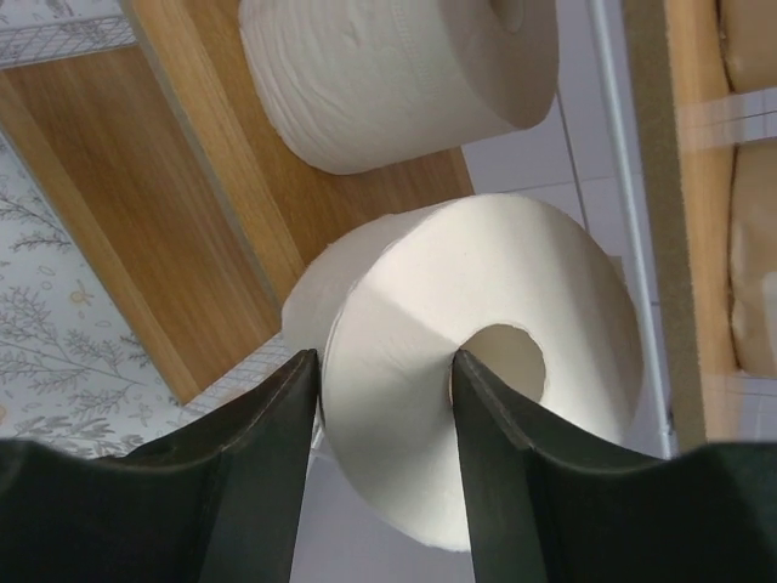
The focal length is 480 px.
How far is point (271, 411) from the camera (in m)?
0.093
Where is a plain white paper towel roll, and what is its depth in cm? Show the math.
Position in the image: (498, 270)
Edges: (330, 445), (603, 253)
Size in pixels = sqrt((603 - 330)**2 + (445 - 253)**2) = 334 px
Physical size ~ 10.3 cm
Distance from the camera = focal length * physical size / size in pixels = 480 * 10.3 / 334 = 14.8 cm
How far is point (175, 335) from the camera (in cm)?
42.3
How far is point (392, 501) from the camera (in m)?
0.137
